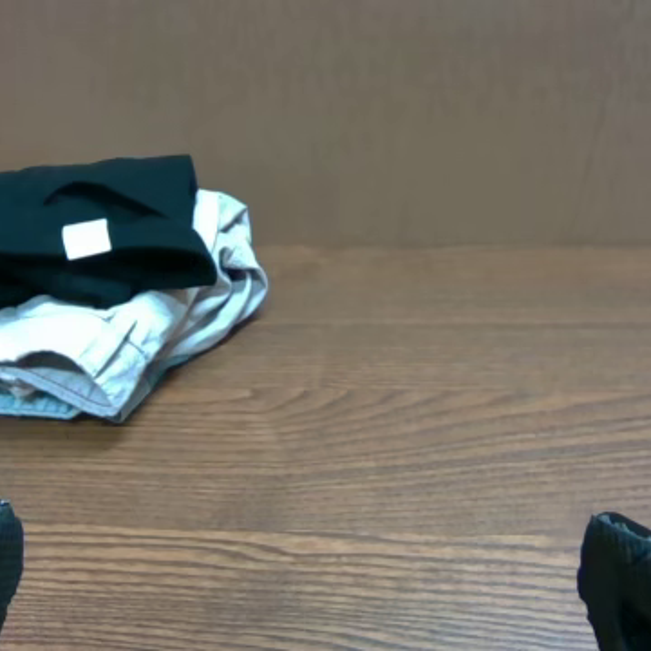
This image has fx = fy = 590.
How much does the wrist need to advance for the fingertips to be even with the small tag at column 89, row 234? 27.7 centimetres
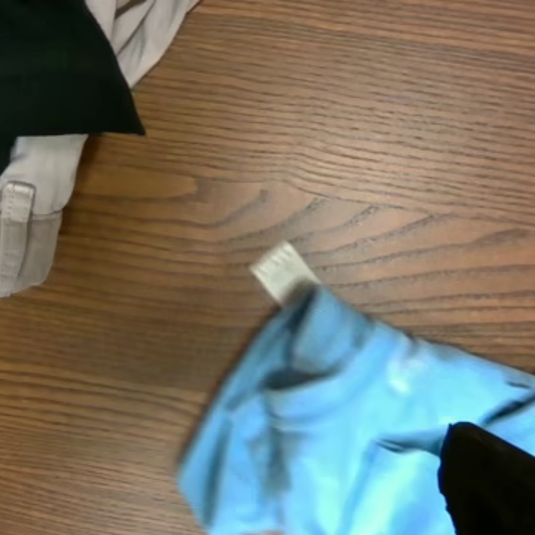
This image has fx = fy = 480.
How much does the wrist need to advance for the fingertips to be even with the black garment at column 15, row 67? 9.8 centimetres
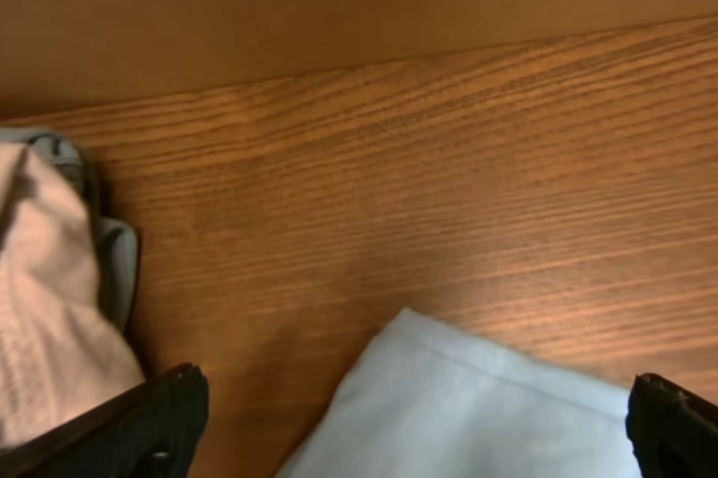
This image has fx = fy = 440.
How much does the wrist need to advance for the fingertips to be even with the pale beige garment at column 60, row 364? 4.2 centimetres
